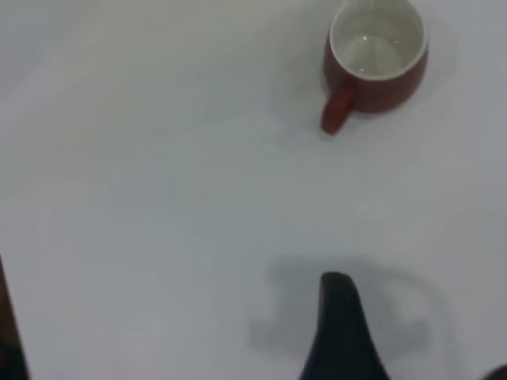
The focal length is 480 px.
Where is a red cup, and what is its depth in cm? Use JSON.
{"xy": [375, 55], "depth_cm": 47.4}
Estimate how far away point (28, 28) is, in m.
0.57
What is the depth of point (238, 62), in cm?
52.0
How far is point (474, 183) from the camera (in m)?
0.46
